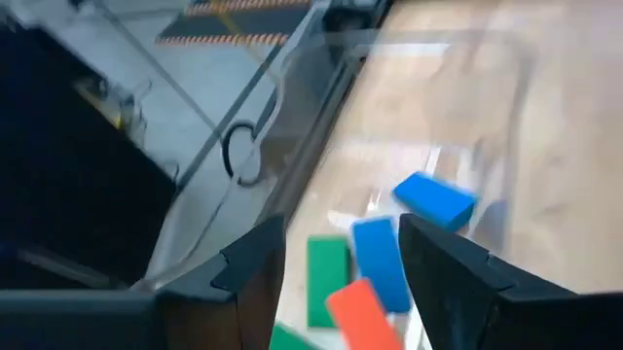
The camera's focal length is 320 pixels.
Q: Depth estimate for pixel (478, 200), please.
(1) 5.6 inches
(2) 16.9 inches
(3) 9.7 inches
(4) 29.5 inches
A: (3) 9.7 inches
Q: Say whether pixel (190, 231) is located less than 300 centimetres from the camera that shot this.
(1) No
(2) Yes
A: (2) Yes
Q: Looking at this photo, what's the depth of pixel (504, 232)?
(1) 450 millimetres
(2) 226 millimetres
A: (2) 226 millimetres
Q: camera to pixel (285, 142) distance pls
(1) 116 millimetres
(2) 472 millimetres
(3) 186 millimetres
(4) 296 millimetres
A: (4) 296 millimetres
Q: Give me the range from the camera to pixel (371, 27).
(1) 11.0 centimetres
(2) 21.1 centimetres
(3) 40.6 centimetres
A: (3) 40.6 centimetres
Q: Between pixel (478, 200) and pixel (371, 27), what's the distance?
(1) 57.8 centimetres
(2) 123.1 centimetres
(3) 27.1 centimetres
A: (3) 27.1 centimetres
